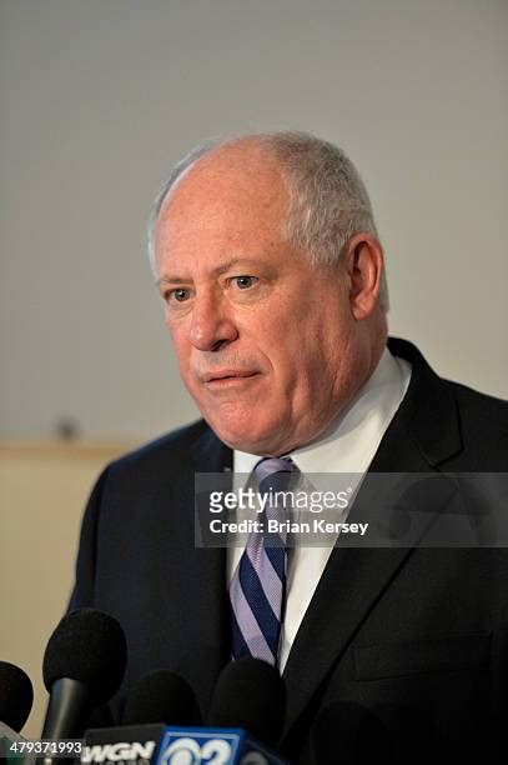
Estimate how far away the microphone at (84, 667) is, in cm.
198.5
